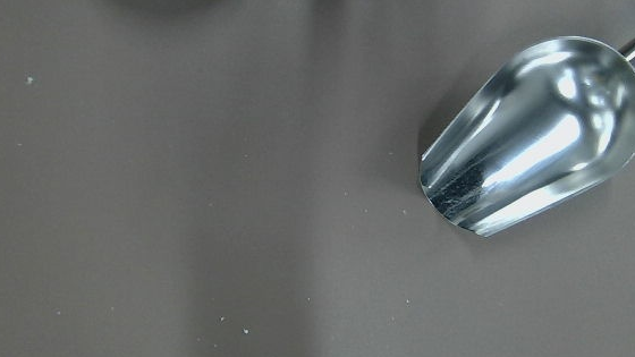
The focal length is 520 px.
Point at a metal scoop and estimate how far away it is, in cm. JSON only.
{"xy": [559, 119], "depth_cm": 33.8}
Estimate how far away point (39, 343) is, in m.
0.383
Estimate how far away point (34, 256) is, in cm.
38.6
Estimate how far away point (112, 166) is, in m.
0.385
